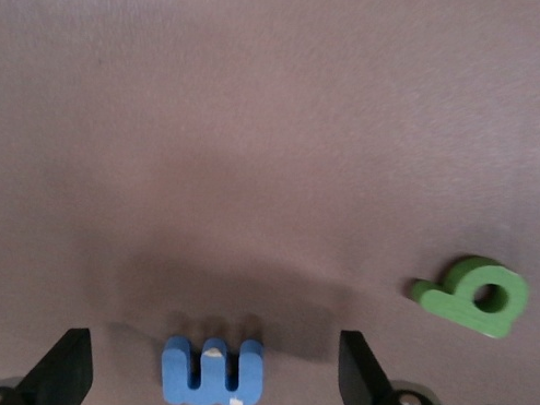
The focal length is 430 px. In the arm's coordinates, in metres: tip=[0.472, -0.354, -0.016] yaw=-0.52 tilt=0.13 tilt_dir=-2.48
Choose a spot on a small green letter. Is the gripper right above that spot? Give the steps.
Small green letter: at (492, 314)
Where the gripper would land: (215, 354)
Gap right in the picture: about 0.095 m
Gap up in the picture: about 0.026 m
Picture right, in the arm's axes = (cos(yaw), sin(yaw)) = (cos(-0.52), sin(-0.52)) = (0.868, -0.497)
Picture up, in the arm's axes = (-sin(yaw), cos(yaw)) = (0.497, 0.868)
Move = gap right * picture right + gap up * picture up = 0.095 * (0.868, -0.497) + 0.026 * (0.497, 0.868) = (0.095, -0.025) m
Target = tip + move = (0.472, -0.354) + (0.095, -0.025) = (0.567, -0.379) m
Length of the move = sqrt(0.095^2 + (-0.025)^2) = 0.098 m
Lined up (within 0.02 m)? 0.098 >= 0.02, so no
